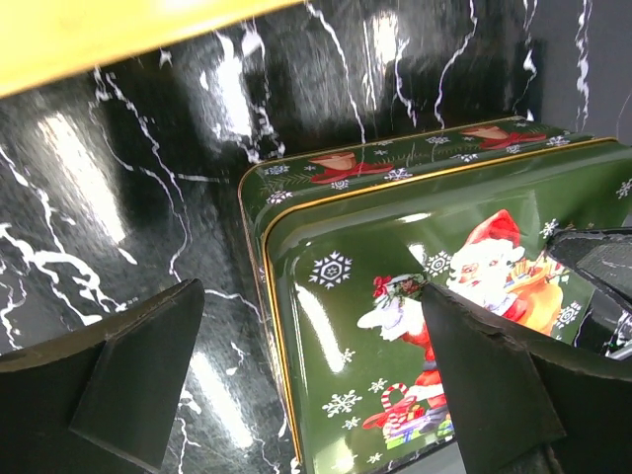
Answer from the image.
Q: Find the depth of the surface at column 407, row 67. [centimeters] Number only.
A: 18.0
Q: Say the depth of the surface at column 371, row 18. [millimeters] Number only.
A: 165
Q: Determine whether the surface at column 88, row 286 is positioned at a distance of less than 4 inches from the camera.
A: nope
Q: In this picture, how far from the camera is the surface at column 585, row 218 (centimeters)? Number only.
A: 16.6
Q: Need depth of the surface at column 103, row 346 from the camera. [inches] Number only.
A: 3.2
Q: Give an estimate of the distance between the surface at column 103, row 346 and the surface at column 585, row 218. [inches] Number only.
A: 7.3
